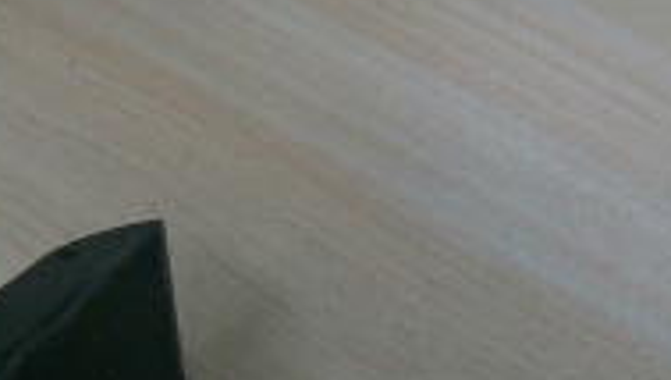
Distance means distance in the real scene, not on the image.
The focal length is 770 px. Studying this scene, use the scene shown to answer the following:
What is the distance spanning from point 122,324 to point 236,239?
0.116ft

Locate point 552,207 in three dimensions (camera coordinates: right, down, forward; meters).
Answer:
(0.030, 0.002, 0.105)

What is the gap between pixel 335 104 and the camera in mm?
118

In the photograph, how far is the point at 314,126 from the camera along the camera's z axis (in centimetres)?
11.7

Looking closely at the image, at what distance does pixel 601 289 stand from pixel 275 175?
0.05 metres

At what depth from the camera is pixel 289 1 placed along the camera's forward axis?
12.9 centimetres

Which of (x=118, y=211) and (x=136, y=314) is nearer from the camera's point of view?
(x=136, y=314)

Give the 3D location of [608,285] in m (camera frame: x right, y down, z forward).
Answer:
(0.036, 0.013, 0.098)

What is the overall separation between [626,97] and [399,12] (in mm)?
39

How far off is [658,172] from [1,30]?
10.5 cm

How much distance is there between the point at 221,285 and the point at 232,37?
42 millimetres

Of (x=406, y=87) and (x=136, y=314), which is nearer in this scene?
(x=136, y=314)

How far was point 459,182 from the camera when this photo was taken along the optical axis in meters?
0.11

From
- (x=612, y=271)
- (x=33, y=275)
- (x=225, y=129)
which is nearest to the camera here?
(x=33, y=275)

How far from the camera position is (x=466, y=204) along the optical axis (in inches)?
4.21

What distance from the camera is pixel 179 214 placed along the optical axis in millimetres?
114

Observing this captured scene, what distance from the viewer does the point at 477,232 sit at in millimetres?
105

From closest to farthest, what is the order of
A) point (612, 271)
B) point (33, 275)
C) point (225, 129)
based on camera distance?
point (33, 275)
point (612, 271)
point (225, 129)

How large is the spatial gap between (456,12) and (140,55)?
50mm

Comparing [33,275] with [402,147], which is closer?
[33,275]

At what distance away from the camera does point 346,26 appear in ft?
0.41

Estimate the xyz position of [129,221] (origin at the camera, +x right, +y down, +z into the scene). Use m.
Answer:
(-0.028, 0.004, 0.115)

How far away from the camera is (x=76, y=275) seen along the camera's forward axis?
7.4 cm
